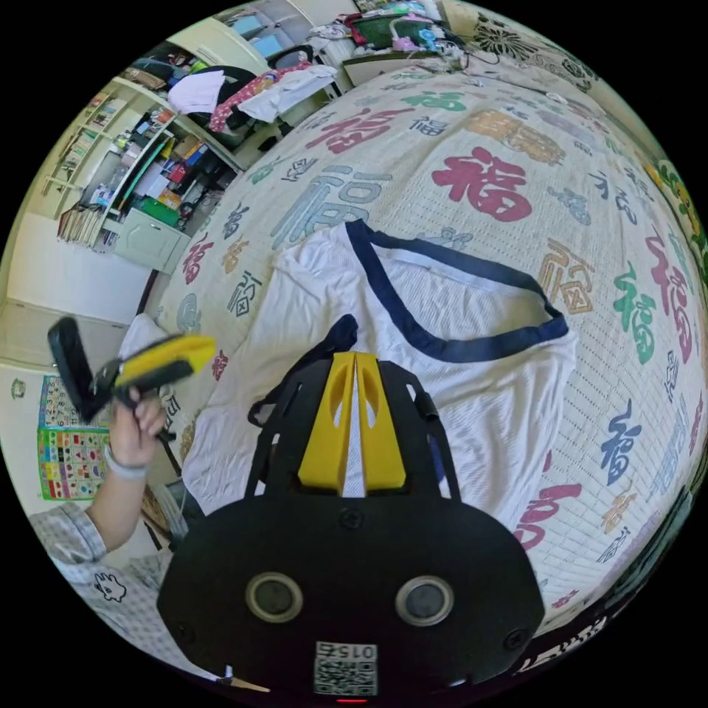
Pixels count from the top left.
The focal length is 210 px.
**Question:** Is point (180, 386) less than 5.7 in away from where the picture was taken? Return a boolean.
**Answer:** false

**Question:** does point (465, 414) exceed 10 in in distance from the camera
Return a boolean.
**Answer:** false

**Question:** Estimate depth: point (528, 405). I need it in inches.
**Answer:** 5.9 in

